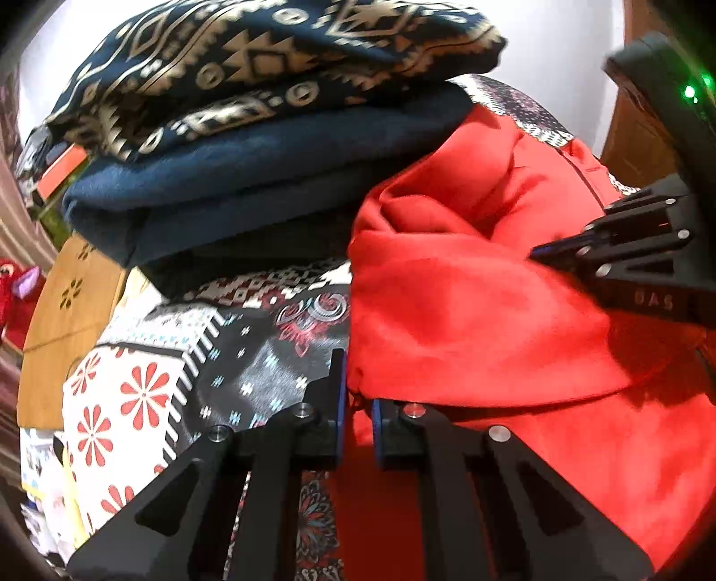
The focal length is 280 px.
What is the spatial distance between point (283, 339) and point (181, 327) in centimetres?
7.0

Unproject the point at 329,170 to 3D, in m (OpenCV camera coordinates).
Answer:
(-0.013, -0.054, 0.116)

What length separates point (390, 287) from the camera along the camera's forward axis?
103mm

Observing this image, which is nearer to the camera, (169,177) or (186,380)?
(169,177)

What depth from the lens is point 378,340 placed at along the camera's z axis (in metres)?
0.097

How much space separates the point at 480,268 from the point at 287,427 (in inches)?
3.27

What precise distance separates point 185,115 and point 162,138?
13 mm

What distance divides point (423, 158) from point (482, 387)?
0.100 m

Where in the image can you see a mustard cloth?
(67, 322)

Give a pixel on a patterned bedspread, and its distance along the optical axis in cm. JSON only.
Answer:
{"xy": [251, 358], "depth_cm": 13.2}

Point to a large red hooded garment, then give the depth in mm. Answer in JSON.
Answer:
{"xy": [470, 304], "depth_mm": 90}

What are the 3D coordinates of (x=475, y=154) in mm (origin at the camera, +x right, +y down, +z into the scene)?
(55, -63, 110)

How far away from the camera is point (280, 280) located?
17.8 cm

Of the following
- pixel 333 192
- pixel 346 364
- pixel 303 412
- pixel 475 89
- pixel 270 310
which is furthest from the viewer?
pixel 475 89

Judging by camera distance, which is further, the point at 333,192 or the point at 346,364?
the point at 333,192

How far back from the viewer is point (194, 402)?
0.113 meters

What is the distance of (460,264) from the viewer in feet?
0.311

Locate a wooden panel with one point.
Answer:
(636, 134)

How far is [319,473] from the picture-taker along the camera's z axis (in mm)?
103

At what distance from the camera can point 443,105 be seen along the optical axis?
10.4 centimetres

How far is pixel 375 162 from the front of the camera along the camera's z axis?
0.117m
